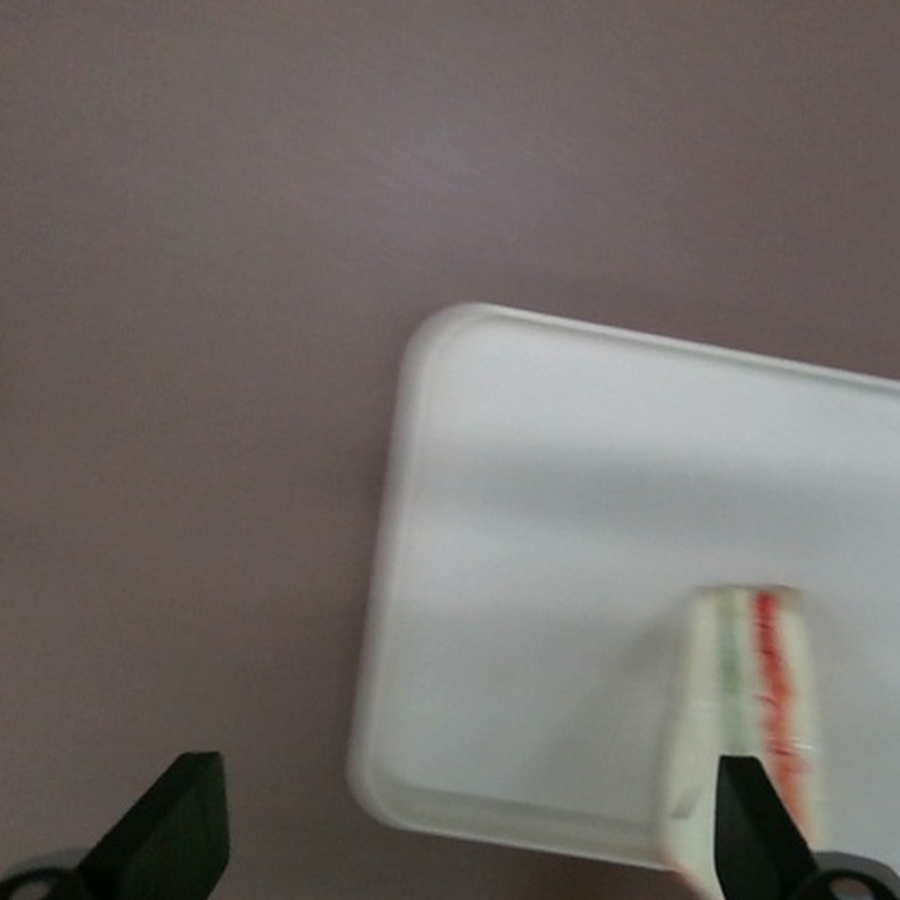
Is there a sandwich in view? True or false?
True.
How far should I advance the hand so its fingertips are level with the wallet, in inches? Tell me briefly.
I don't see any wallet in this image.
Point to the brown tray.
I don't see a brown tray.
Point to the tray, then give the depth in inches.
556,513, 15.5 inches
